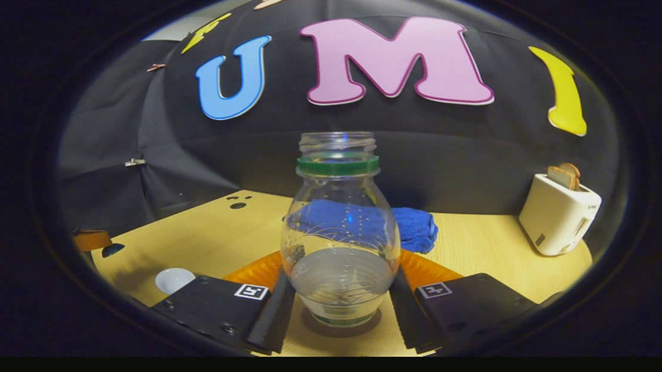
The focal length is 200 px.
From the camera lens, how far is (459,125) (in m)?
0.311

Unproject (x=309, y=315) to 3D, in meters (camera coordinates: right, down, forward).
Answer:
(-0.029, 0.181, 0.183)

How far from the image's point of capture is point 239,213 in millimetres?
542

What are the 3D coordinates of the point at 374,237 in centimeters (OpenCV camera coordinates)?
(2.0, 2.8, 8.6)

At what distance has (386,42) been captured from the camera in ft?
0.922

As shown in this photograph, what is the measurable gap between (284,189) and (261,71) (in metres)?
0.418

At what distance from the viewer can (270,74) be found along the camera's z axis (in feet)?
1.307

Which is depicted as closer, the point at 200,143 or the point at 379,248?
the point at 379,248

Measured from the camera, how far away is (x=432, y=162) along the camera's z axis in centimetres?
37.7

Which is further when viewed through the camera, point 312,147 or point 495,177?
point 495,177

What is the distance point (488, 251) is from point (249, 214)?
0.619m

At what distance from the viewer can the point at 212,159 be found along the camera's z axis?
65.7 centimetres

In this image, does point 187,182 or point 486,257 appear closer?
point 486,257

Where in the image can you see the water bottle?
[339,239]

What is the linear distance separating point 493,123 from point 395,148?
9.48 inches

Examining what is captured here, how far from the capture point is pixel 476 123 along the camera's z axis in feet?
0.961

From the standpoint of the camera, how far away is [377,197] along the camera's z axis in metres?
0.094
